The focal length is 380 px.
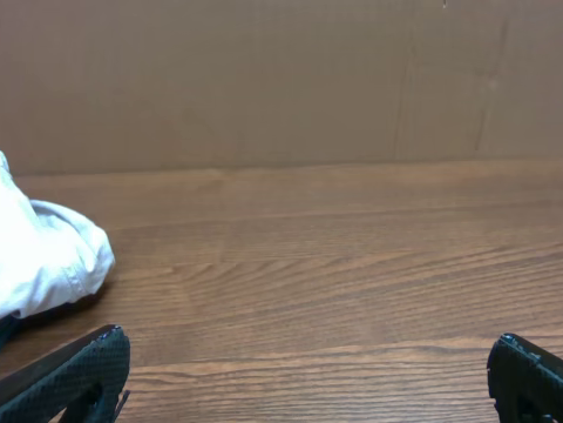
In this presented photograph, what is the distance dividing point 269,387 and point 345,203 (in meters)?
0.284

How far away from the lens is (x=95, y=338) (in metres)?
0.086

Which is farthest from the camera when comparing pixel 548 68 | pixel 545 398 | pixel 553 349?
pixel 548 68

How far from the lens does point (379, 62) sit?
1.791ft

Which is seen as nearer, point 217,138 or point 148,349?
point 148,349

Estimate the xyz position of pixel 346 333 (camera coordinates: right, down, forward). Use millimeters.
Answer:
(55, 101, 314)

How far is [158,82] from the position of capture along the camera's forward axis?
0.551 metres

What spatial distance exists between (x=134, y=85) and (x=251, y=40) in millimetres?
176

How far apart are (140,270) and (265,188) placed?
21.6 centimetres

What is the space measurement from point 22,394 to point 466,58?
63.2 centimetres

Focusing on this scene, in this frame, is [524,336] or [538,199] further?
[538,199]

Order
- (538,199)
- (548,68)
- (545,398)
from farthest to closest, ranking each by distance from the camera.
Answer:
(548,68), (538,199), (545,398)

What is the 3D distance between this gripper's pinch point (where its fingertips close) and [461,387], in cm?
22.9

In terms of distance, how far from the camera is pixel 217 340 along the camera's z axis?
1.034 feet

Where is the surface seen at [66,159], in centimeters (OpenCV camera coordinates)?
(-32.5, -7.9, 60.3)

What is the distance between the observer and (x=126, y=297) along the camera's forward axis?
36.4 cm

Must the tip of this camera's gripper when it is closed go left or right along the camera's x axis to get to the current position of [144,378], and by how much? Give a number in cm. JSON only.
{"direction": "left", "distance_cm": 10.6}

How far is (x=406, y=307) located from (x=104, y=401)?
294 millimetres

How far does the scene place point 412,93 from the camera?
570 mm

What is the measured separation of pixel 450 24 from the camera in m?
0.523

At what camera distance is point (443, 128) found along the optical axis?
23.66 inches

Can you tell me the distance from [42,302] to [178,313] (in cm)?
10.2

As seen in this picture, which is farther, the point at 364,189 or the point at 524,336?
the point at 364,189

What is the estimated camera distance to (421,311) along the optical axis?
1.080 ft

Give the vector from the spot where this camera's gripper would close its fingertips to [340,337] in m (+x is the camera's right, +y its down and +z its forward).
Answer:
(0.042, 0.070, 0.216)

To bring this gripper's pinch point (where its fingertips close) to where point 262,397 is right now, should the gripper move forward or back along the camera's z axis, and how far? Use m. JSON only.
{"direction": "forward", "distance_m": 0.173}

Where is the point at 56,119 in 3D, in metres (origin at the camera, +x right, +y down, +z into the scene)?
(-0.321, -0.132, 0.572)
